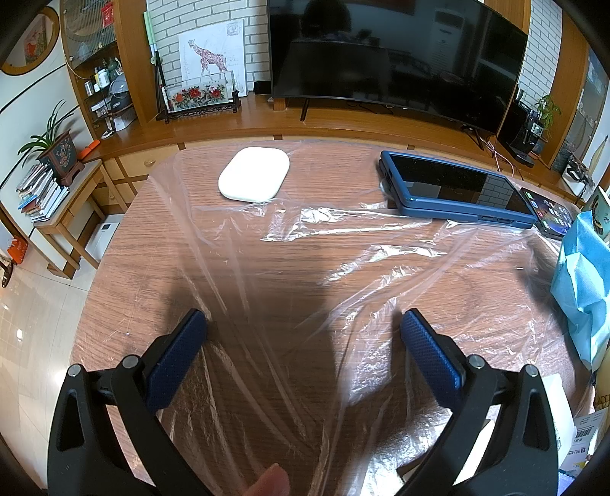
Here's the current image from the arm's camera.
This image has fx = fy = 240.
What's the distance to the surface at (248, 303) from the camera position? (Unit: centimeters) approx. 11.2 cm
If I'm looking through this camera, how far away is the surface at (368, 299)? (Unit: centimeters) approx. 11.3 cm
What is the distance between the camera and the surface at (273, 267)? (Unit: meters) approx. 0.124 m
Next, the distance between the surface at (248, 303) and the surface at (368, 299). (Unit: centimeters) approx. 6.1 cm
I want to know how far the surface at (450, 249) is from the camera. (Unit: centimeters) approx. 13.1 cm
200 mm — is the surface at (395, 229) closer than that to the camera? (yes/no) yes
